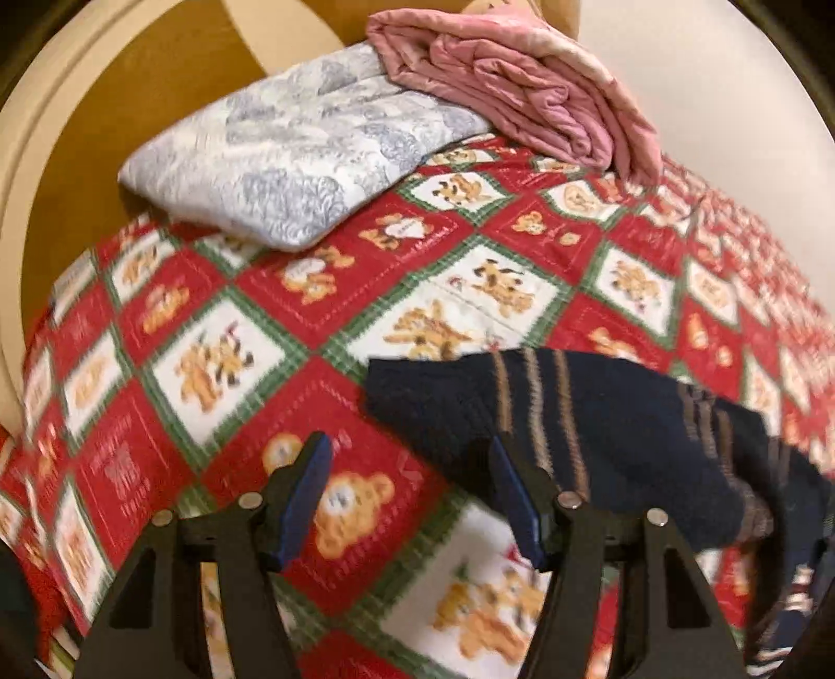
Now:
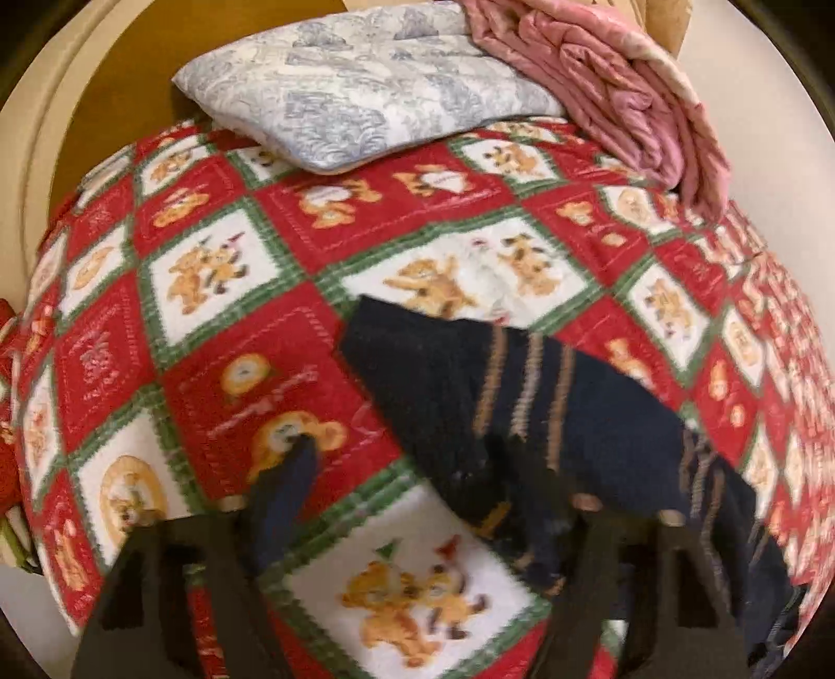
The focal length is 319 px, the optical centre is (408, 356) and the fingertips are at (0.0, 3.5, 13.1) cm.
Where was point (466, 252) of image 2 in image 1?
[447, 292]
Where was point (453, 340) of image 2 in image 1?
[462, 376]
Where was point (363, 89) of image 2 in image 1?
[311, 157]
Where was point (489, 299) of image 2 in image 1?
[479, 330]
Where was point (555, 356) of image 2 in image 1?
[550, 363]
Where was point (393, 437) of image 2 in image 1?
[436, 474]
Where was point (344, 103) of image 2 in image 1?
[298, 176]
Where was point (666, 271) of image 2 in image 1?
[624, 251]
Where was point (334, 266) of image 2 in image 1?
[335, 335]
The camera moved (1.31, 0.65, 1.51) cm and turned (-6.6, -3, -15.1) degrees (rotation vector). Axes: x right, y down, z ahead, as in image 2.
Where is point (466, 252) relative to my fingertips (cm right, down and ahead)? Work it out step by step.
Same point in image 1: (447, 292)
Lens distortion: too large to triangulate
Depth by eye ~ 17.4 cm
Right of the camera ~ 3.3 cm
Down from the camera ~ -5.9 cm
From the fingertips = (right, down, depth) - fingertips = (3.3, -5.9, 17.4) - (0.0, 3.5, 13.1) = (3.3, -9.4, 4.3) cm
If I closed now, would that point be between the fingertips? no
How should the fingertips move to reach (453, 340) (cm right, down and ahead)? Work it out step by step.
Same point in image 1: (462, 376)
Lens distortion: small
Corrected for the turn = (462, 376) rotated by (6.6, 3, 15.1) degrees = (477, 355)
Parallax in x = 477 - 453 = 24 px
Pixels from centre = 477 - 408 = 69 px
Depth = (focal length * move right - pixels from centre * move ahead) / parallax = (319 * 1.31 - 69 * 1.51) / 24 = (417.89 - 104.19) / 24 = 313.7 / 24 = 13.1 cm
Right of the camera = (x - centre x) * depth / focal length = (453 - 408) * 13.1 / 319 = 1.8 cm
Down from the camera = (y - centre y) * depth / focal length = (340 - 356) * 13.1 / 319 = -0.7 cm
From the fingertips = (right, down, depth) - fingertips = (1.8, -0.7, 13.1) - (0.0, 3.5, 13.1) = (1.8, -4.2, 0.0) cm
If I closed now, would that point be between the fingertips? no
